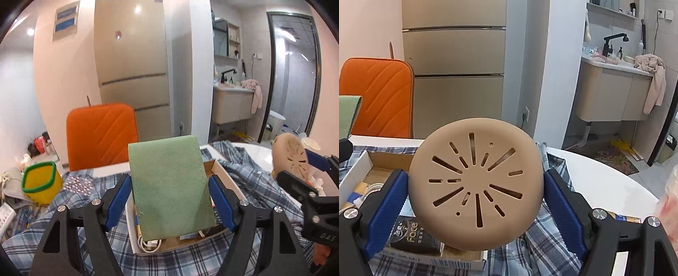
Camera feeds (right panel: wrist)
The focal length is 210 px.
estimated depth of the round white table near (607, 175) = 17.0 in
the black packet near (412, 235) to the spot at pixel (599, 154) dist = 73.0 in
distance from camera to the round tan slotted silicone disc near (476, 185) = 4.1 in
